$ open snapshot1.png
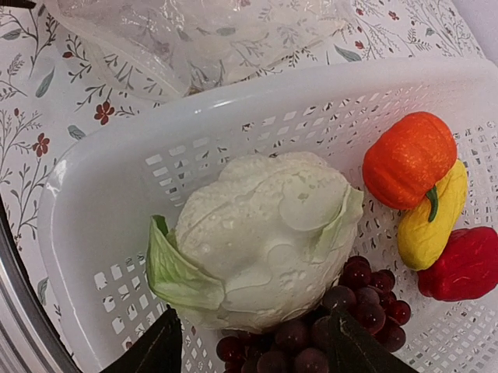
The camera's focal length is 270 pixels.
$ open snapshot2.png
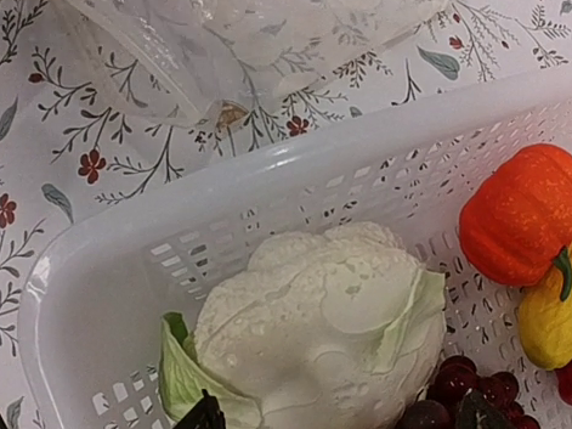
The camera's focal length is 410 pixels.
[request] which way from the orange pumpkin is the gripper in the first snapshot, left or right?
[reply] Left.
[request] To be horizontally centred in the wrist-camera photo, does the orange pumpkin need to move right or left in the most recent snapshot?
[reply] Left.
